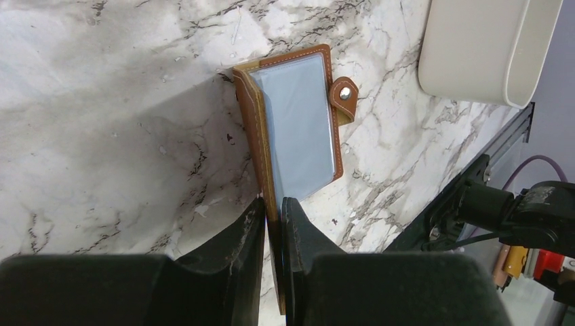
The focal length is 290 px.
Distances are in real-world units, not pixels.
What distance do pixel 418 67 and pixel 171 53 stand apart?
242mm

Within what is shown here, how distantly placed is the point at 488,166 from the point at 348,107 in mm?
418

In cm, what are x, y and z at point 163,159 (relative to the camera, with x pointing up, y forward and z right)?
(0.3, 15.4, -6.7)

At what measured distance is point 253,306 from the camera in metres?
0.095

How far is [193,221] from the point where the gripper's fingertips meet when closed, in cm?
5.9

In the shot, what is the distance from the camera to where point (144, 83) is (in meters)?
0.140

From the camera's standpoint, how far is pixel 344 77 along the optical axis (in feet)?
0.659

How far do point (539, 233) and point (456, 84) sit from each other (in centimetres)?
23.3

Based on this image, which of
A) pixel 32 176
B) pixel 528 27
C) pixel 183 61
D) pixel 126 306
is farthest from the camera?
pixel 528 27

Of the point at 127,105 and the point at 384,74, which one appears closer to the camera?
the point at 127,105

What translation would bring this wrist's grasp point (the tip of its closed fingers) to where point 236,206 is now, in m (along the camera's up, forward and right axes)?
(-0.008, 0.044, -0.028)

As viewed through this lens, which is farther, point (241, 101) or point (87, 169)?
point (241, 101)

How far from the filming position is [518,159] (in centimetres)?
63.9

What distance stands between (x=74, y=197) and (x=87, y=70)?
0.057 meters

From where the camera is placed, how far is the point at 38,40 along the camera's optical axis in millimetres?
112

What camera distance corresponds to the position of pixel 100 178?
0.452 feet

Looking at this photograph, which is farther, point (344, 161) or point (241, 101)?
point (344, 161)

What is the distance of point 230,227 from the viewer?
101mm

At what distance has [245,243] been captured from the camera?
0.285ft

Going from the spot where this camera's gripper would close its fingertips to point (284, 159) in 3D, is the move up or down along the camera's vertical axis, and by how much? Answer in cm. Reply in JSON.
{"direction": "up", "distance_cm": 2.3}

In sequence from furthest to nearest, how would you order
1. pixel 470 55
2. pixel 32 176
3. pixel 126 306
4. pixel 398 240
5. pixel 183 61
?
pixel 398 240, pixel 470 55, pixel 183 61, pixel 32 176, pixel 126 306

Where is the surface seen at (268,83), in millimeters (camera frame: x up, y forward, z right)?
(48, 169, -13)

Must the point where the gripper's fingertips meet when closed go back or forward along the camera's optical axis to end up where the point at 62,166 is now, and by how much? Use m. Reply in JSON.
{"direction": "back", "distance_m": 0.022}

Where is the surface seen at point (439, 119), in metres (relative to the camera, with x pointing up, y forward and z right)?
(0.057, 0.354, 0.181)

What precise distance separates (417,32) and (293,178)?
0.647 feet

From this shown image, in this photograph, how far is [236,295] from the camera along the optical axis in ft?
0.209
